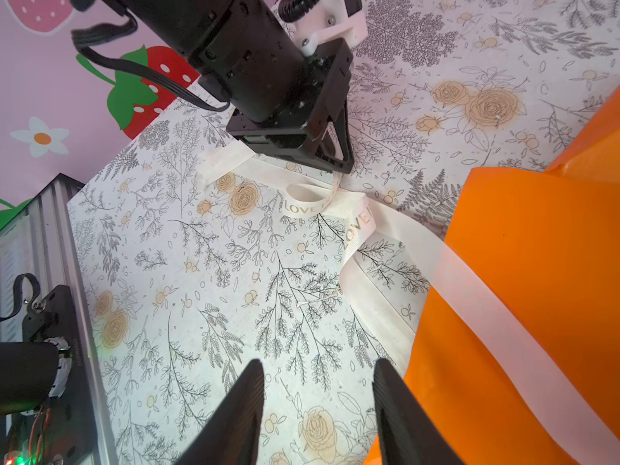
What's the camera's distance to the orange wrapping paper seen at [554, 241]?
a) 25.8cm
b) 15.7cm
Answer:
b
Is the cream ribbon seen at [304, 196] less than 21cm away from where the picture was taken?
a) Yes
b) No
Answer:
b
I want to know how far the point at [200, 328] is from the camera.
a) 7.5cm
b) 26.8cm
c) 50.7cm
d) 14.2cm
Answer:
b
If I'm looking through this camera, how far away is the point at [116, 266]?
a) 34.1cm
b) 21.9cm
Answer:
a
